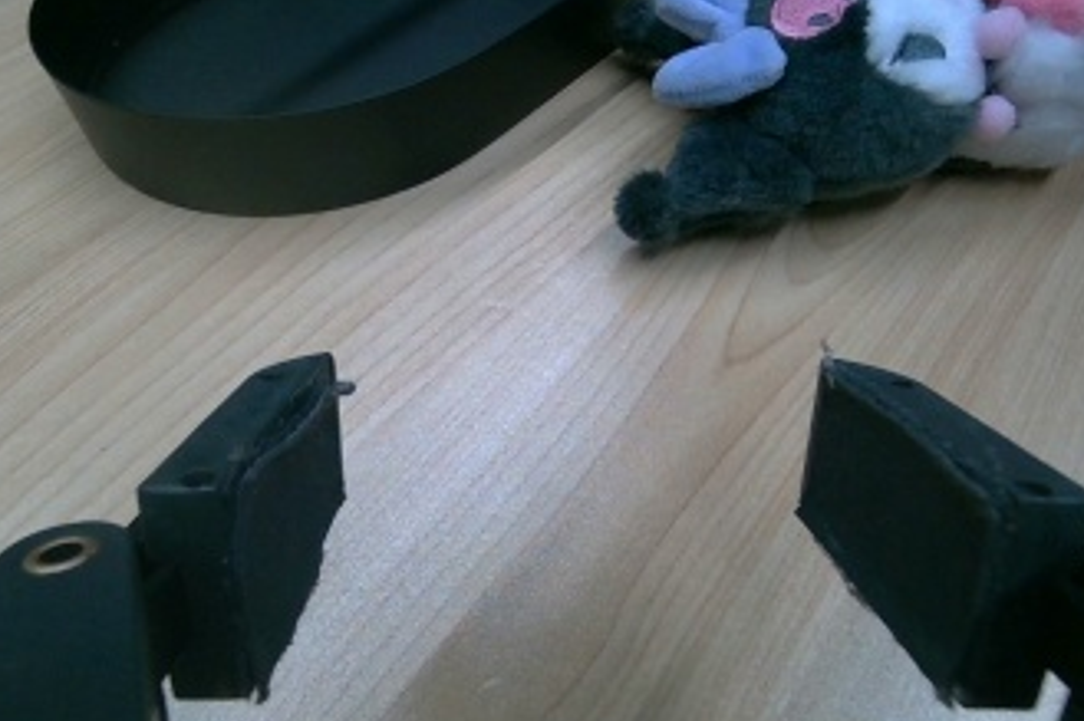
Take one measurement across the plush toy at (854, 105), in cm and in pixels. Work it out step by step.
Real size ≈ 7.1 cm
Edge pixels: (683, 105), (1006, 105)
Size in the image = 1006 - 683 = 323 px
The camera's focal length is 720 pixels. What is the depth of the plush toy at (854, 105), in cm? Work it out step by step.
Depth = focal length × real size / size in the image = 720 × 7.1 / 323 = 15.8 cm
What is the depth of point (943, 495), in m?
0.069
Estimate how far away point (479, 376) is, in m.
0.160
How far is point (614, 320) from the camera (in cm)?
16.7
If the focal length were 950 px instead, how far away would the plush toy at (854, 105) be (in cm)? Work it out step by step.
Depth = focal length × real size / size in the image = 950 × 7.1 / 323 = 20.9 cm
